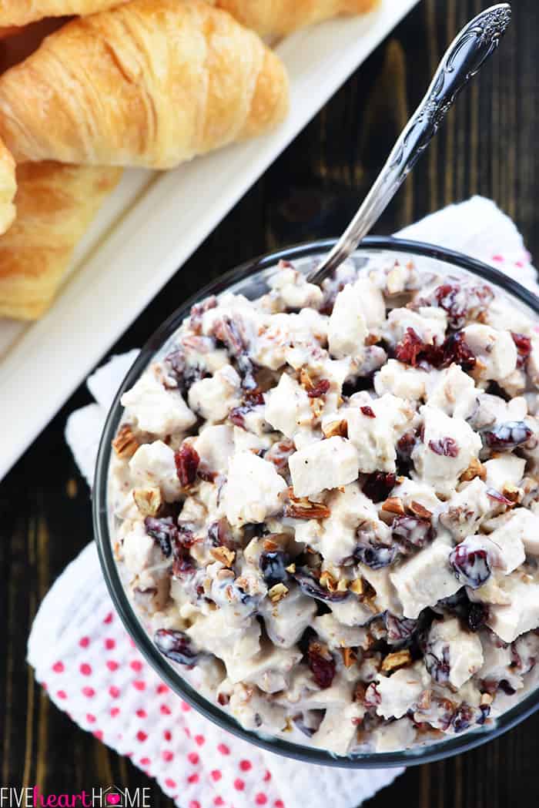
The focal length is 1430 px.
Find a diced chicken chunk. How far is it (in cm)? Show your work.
Location: (444, 450)
Endpoints: (440, 493), (446, 415)
Size in pixels = sqrt((446 - 440)**2 + (493 - 415)**2) = 78 px
True size ~ 2.5 cm
Depth = focal length * true size / size in pixels = 1430 * 2.5 / 78 = 45.8 cm
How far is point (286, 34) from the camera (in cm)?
63.8
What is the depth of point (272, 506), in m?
0.462
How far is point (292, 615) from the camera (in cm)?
47.1
